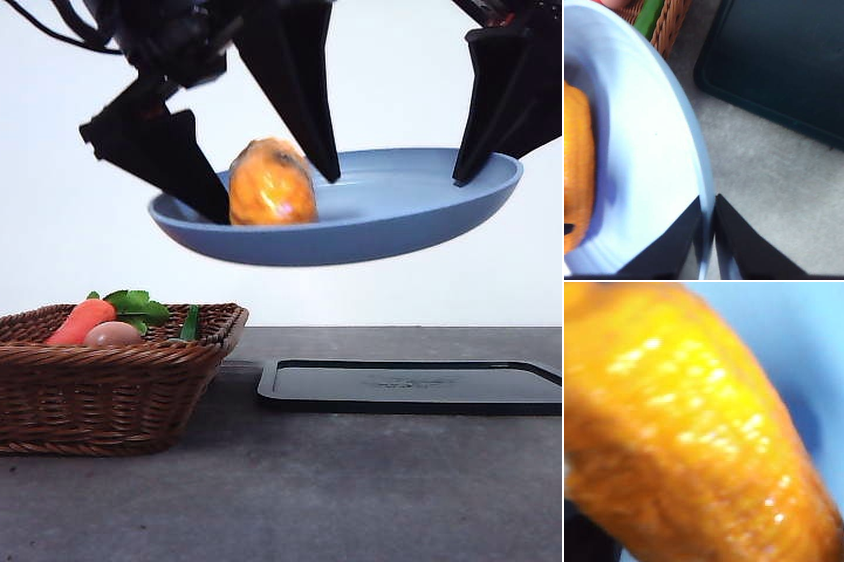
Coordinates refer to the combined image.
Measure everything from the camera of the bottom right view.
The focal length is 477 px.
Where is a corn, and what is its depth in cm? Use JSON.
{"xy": [674, 448], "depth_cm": 8.6}
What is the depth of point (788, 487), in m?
0.10
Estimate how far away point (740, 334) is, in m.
0.14
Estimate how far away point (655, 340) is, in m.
0.08
